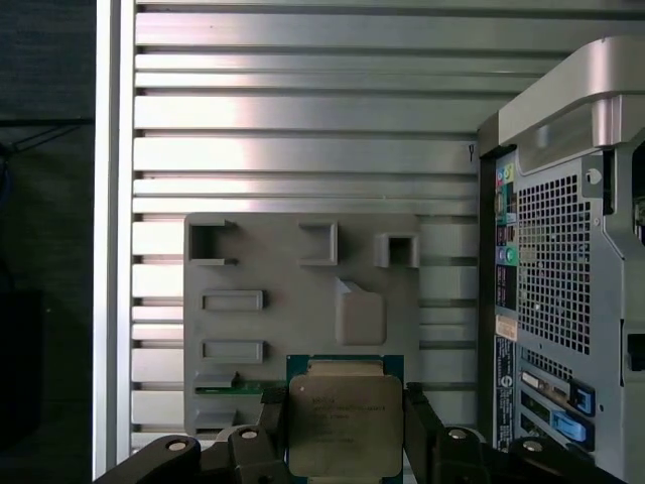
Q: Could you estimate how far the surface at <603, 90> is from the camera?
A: about 8.4in
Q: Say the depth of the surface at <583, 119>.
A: about 9.6in
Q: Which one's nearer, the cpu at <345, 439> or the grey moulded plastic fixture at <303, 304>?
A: the cpu
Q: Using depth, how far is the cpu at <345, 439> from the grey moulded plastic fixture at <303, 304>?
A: about 8.9in
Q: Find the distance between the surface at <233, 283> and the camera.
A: about 14.6in
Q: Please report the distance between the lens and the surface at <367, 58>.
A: about 15.0in
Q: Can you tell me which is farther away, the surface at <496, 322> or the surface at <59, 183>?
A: the surface at <59, 183>
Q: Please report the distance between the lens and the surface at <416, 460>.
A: about 4.9in
